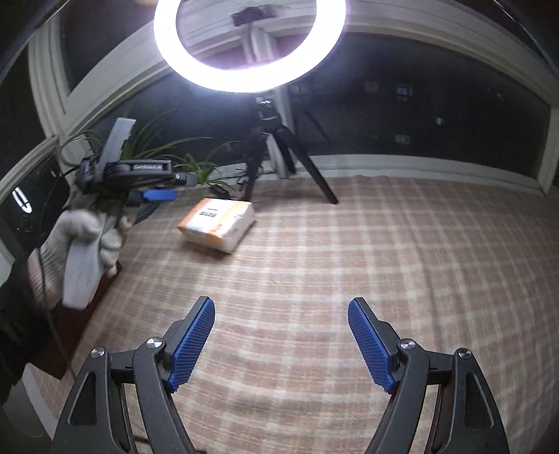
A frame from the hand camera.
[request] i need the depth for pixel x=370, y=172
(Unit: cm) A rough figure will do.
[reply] Its depth is about 44 cm.
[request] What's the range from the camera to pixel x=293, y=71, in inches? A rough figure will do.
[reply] Pixel x=293, y=71 sits about 9 in away.
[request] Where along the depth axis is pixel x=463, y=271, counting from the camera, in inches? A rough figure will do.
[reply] 9 in or so.
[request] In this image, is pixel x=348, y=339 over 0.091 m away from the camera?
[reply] Yep.
